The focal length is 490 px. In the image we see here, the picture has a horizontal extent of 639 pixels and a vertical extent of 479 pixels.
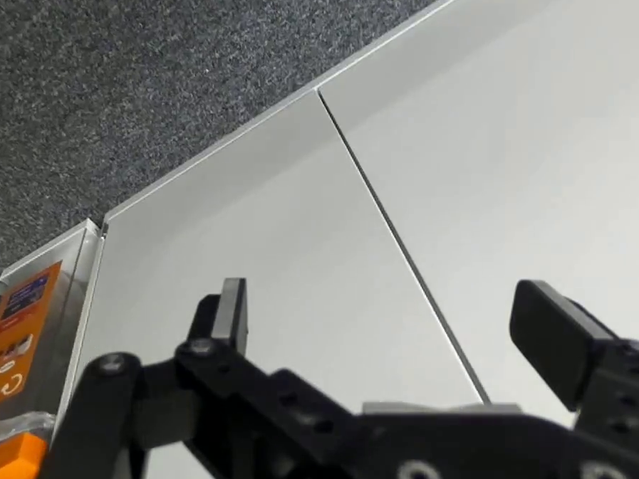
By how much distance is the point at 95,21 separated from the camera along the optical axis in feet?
3.188

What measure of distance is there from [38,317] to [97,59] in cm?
58.0

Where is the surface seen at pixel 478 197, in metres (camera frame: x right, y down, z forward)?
(0.208, -0.056, 0.663)

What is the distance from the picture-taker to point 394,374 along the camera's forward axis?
0.550m

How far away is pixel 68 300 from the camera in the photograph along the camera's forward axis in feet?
3.442

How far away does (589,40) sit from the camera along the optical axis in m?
0.759

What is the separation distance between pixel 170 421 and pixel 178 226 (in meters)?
0.955

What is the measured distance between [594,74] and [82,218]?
115.2cm

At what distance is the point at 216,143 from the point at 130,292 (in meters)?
0.443

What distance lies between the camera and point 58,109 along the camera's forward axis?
1.062m

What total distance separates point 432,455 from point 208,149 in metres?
1.185

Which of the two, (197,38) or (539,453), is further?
(197,38)

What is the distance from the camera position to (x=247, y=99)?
114.7cm

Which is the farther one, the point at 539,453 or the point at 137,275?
the point at 137,275

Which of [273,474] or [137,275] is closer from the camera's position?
[273,474]

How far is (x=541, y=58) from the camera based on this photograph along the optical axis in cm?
78.9

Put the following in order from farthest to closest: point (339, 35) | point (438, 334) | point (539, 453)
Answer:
point (339, 35) → point (438, 334) → point (539, 453)

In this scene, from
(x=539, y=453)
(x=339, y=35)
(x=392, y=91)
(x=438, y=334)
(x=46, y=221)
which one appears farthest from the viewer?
(x=46, y=221)

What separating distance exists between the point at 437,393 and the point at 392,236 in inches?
9.50

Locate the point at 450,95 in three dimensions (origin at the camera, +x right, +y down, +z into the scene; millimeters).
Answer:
(221, -246, 847)

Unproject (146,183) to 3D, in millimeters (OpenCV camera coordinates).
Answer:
(-447, -144, 1226)

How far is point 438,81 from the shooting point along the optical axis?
893 mm

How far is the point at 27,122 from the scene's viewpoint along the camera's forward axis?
106.3 cm
